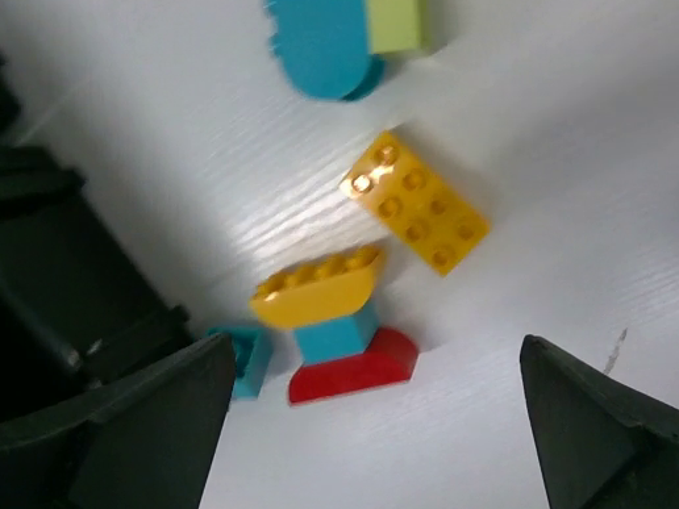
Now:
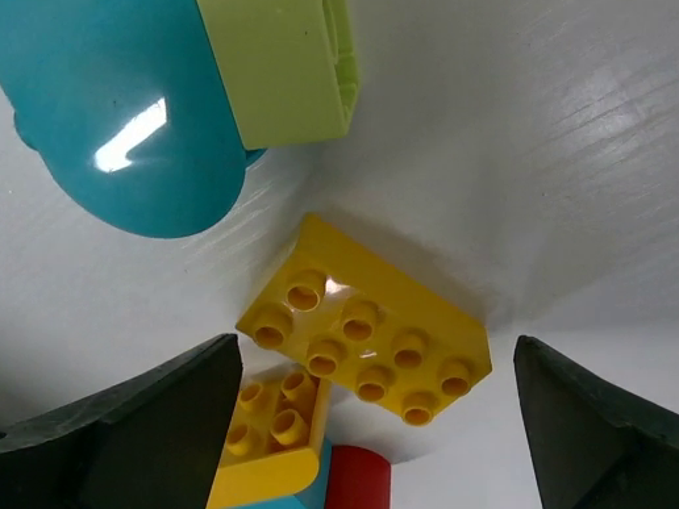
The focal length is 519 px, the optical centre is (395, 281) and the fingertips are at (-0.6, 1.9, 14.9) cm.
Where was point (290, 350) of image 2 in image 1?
[369, 200]
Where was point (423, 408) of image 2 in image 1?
[444, 255]
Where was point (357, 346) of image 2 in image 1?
[409, 198]
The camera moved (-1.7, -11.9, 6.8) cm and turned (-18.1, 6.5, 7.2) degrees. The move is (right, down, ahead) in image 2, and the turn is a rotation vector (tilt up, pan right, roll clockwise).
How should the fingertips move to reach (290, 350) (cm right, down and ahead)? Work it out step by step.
In image 1: (369, 200)
Lens distortion: small
Corrected for the turn = (369, 200) rotated by (18.1, -6.5, -7.2) degrees = (280, 23)
Parallax in y = 23 − 350 = -327 px
Pixels from centre = 23 − 281 = -258 px
Depth = (focal length × move down − pixels from centre × move ahead) / parallax = (519 × (-11.9) − (-258) × 6.8) / (-327) = (-6176.1 − (-1754.4)) / (-327) = -4421.7 / (-327) = 13.5 cm
Right of the camera = (x − centre x) × depth / focal length = (290 − 395) × 13.5 / 519 = -2.7 cm
Down from the camera = (y − centre y) × depth / focal length = (350 − 281) × 13.5 / 519 = 1.8 cm
From the fingertips = (right, down, depth) − fingertips = (-2.7, 1.8, 13.5) − (-0.6, 1.9, 14.9) = (-2.1, -0.1, -1.4) cm
Between the fingers? maybe
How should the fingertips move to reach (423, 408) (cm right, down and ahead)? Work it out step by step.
In image 1: (444, 255)
Lens distortion: small
Corrected for the turn = (444, 255) rotated by (18.1, -6.5, -7.2) degrees = (371, 80)
Parallax in y = 80 − 408 = -328 px
Pixels from centre = 80 − 281 = -201 px
Depth = (focal length × move down − pixels from centre × move ahead) / parallax = (519 × (-11.9) − (-201) × 6.8) / (-328) = (-6176.1 − (-1366.8)) / (-328) = -4809.3 / (-328) = 14.7 cm
Right of the camera = (x − centre x) × depth / focal length = (423 − 395) × 14.7 / 519 = 0.8 cm
Down from the camera = (y − centre y) × depth / focal length = (408 − 281) × 14.7 / 519 = 3.6 cm
From the fingertips = (right, down, depth) − fingertips = (0.8, 3.6, 14.7) − (-0.6, 1.9, 14.9) = (1.4, 1.7, -0.2) cm
Between the fingers? yes
